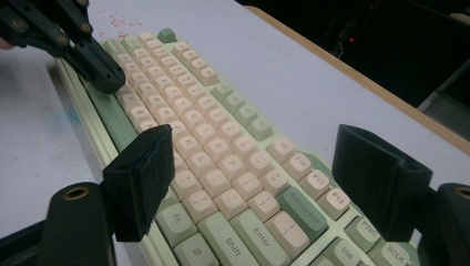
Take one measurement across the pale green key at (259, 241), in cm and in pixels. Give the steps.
Actual size ≈ 1.6 cm
Opposite edges: (249, 250), (270, 233)
Size in the image = √((270 − 249)² + (250 − 233)²) = 27 px
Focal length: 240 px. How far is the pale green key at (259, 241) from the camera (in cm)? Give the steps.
Depth = focal length × actual size / size in the image = 240 × 1.6 / 27 = 14.2 cm
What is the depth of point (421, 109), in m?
1.374
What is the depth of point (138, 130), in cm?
19.2
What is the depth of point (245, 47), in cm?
41.1
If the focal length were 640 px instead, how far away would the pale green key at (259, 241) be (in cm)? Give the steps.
Depth = focal length × actual size / size in the image = 640 × 1.6 / 27 = 37.9 cm
